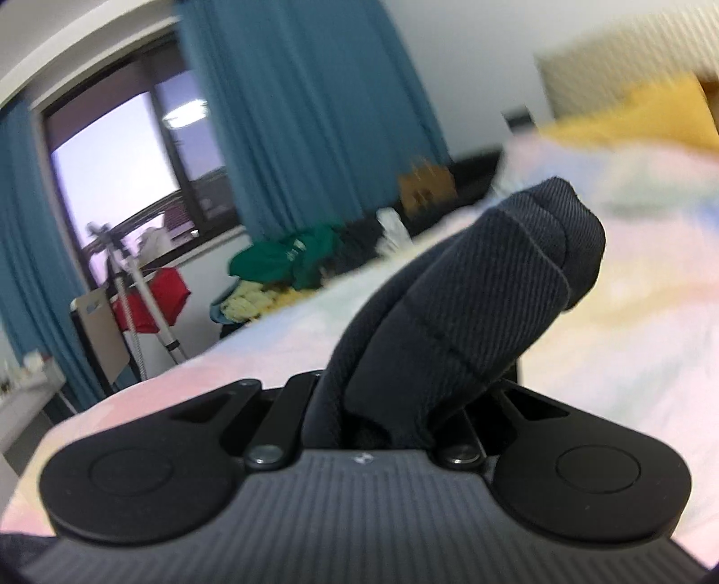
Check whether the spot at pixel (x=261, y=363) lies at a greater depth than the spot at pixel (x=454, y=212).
no
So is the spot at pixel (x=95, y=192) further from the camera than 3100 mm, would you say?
no
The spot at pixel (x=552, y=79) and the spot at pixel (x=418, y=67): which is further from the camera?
spot at pixel (x=418, y=67)
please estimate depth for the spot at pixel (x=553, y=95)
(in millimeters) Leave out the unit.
1081
